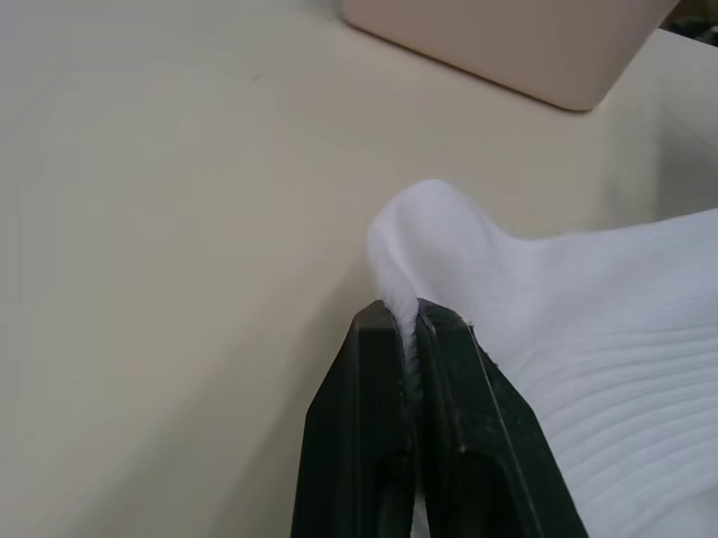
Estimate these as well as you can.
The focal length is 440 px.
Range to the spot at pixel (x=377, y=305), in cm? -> ~8.3 cm
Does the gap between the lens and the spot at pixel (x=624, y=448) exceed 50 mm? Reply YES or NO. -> YES
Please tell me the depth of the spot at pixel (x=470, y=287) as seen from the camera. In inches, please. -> ~4.0 in
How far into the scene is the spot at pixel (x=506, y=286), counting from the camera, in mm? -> ~106 mm
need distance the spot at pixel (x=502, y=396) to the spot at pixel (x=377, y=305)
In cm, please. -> ~2.8 cm
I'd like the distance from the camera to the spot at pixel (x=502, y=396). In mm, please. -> ~64 mm
